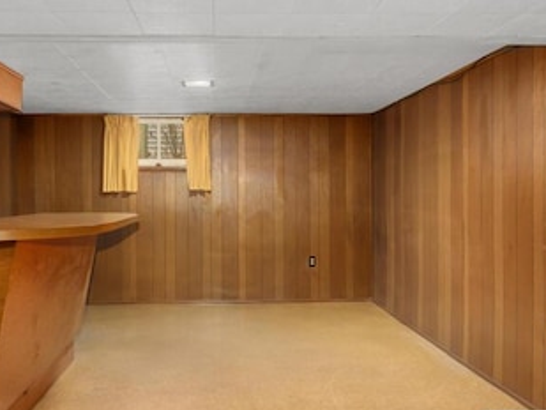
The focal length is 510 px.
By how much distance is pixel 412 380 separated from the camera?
141 inches

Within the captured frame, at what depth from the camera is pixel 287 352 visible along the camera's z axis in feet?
13.4

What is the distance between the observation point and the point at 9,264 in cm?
206

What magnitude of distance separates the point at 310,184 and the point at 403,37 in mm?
3328

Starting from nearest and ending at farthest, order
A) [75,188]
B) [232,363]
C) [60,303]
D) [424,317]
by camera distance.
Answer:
[60,303] → [232,363] → [424,317] → [75,188]

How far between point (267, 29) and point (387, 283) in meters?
3.72

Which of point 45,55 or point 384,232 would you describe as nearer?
point 45,55

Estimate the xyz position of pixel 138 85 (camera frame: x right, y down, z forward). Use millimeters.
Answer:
(-1090, -958, 3998)

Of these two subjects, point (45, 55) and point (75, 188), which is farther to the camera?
point (75, 188)

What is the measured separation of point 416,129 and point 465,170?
37.4 inches

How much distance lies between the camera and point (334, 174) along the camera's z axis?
233 inches

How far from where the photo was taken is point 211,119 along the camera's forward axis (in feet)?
18.5

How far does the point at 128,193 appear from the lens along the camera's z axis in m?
5.58

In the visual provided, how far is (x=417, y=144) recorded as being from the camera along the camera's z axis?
4.72m

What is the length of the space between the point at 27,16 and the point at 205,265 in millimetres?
3891

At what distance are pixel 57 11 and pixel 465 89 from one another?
2.92 meters

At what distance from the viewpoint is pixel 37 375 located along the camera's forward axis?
2884mm

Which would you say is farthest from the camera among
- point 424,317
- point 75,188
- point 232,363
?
point 75,188

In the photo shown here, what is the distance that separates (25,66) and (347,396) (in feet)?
9.93

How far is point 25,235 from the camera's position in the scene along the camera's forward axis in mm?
1981

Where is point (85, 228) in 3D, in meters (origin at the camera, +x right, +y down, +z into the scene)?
(-0.92, 0.12, 2.40)

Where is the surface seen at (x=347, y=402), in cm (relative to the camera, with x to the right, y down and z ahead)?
(44, 120, 316)

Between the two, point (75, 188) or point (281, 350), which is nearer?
point (281, 350)
